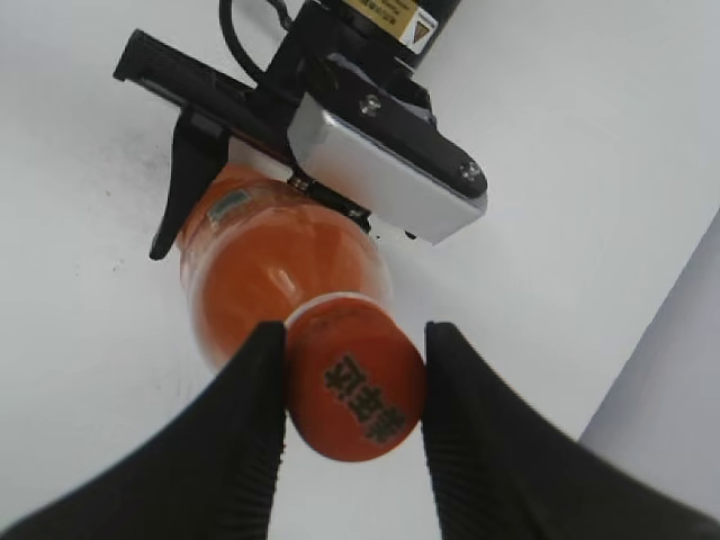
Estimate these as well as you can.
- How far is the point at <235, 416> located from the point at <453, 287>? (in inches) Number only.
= 12.4
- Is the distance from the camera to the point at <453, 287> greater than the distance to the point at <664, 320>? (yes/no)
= No.
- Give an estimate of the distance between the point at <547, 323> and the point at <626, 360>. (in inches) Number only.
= 3.4
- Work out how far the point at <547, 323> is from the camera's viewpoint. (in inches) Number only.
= 16.5
